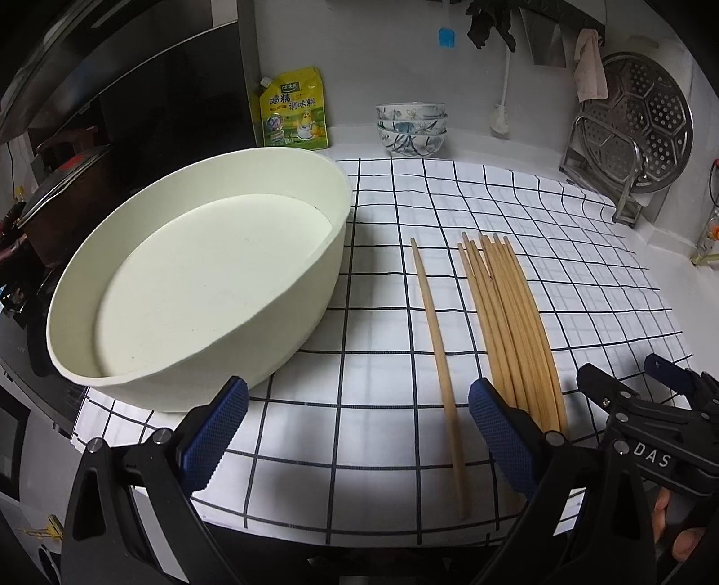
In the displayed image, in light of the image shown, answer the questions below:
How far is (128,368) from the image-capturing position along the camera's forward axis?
0.148 meters

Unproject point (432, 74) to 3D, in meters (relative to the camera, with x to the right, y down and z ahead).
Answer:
(0.139, -0.432, 0.378)

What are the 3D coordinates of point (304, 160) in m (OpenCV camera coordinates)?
(-0.055, -0.141, 0.245)

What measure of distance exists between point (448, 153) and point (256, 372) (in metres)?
0.509

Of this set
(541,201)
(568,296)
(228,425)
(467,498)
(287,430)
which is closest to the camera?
(228,425)

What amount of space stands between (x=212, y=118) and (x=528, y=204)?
56.2 cm

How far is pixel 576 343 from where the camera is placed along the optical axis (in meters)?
0.183

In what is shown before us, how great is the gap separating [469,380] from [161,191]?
1.242ft

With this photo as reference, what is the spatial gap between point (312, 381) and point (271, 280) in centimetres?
8.5

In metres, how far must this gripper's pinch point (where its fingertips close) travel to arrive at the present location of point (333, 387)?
0.048

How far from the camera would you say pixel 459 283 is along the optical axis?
0.758 feet

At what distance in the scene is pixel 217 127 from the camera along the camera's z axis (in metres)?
0.391

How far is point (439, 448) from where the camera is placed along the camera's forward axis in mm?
141

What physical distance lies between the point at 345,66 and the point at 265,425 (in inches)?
22.26

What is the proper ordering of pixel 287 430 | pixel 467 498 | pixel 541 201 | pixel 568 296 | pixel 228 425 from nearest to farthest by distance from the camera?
pixel 228 425 → pixel 467 498 → pixel 287 430 → pixel 568 296 → pixel 541 201

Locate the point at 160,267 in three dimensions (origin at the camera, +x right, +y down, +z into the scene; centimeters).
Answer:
(-20.0, -3.5, 22.4)

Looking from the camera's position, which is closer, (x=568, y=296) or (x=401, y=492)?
(x=401, y=492)

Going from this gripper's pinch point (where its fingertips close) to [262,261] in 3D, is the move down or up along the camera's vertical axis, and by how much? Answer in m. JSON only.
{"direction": "up", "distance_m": 0.068}

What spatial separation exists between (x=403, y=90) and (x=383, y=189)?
0.272 m

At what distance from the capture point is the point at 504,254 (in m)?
0.253

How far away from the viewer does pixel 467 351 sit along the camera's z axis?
0.185m

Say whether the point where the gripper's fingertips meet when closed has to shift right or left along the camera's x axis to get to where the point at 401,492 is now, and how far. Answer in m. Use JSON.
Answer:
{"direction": "right", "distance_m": 0.023}

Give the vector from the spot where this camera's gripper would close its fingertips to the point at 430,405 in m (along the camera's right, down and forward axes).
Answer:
(0.045, 0.030, 0.030)

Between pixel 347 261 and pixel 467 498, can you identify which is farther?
pixel 347 261

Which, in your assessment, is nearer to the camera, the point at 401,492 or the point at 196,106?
the point at 401,492

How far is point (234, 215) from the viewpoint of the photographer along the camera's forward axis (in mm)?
273

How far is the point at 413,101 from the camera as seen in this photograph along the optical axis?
1.392 ft
